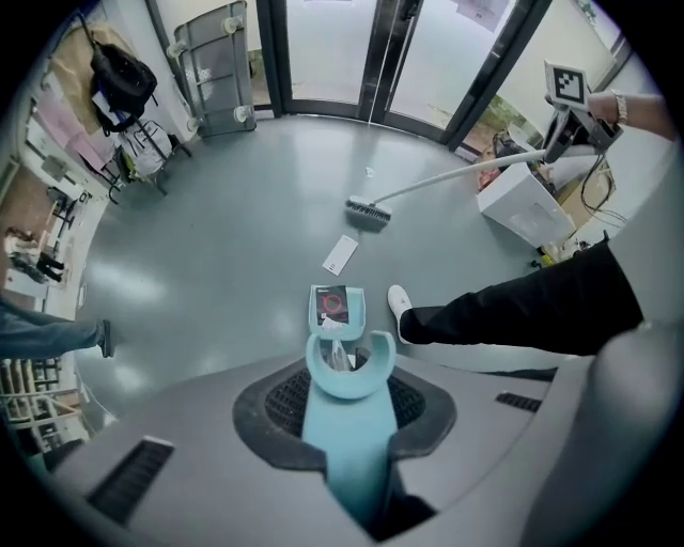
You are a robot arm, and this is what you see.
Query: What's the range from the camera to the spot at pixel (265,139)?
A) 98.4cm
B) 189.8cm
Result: A)
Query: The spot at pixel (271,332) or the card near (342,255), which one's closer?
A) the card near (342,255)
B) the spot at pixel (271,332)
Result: B)
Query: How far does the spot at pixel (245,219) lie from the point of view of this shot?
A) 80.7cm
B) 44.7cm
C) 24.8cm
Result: A)
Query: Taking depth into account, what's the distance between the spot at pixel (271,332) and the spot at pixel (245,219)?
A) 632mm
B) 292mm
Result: A)
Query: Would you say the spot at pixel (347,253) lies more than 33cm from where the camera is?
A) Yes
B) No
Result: A)
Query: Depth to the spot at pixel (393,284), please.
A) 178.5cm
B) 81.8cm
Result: B)
